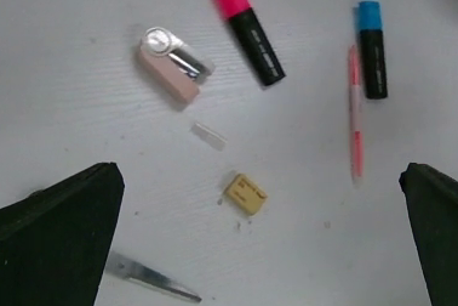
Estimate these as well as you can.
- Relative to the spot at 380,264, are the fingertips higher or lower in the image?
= higher
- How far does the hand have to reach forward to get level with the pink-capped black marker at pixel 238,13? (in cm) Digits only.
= 27.1
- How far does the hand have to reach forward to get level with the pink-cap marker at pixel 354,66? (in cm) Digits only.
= 27.6
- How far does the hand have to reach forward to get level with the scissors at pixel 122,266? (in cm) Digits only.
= 6.4
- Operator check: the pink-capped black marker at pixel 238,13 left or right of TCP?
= left
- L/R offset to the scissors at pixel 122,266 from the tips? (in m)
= 0.118 to the left
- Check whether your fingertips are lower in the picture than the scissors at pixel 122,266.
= no
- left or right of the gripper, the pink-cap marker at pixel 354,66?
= right
